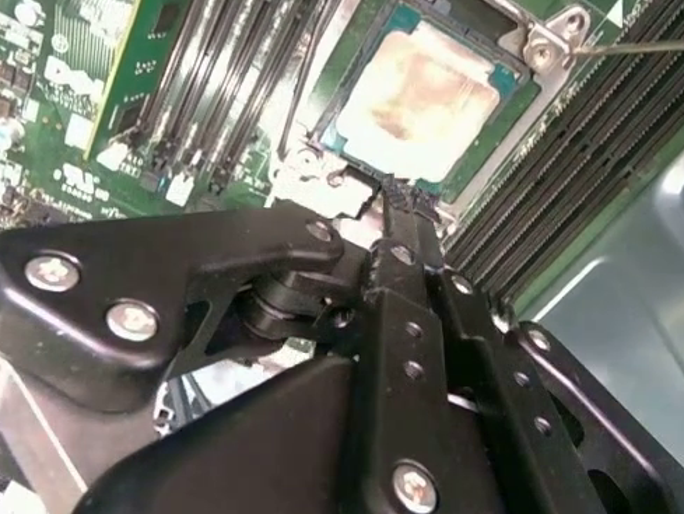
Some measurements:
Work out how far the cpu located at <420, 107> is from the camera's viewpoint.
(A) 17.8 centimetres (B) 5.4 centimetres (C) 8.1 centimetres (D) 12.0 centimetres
(A) 17.8 centimetres

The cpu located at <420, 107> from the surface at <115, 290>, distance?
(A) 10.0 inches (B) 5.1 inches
(B) 5.1 inches

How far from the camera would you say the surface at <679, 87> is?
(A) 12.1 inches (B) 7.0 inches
(B) 7.0 inches

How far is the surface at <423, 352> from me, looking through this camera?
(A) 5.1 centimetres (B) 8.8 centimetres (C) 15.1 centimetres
(B) 8.8 centimetres

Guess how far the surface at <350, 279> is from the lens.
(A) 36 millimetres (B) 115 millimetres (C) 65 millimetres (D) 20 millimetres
(B) 115 millimetres

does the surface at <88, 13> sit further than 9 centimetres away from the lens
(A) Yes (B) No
(A) Yes

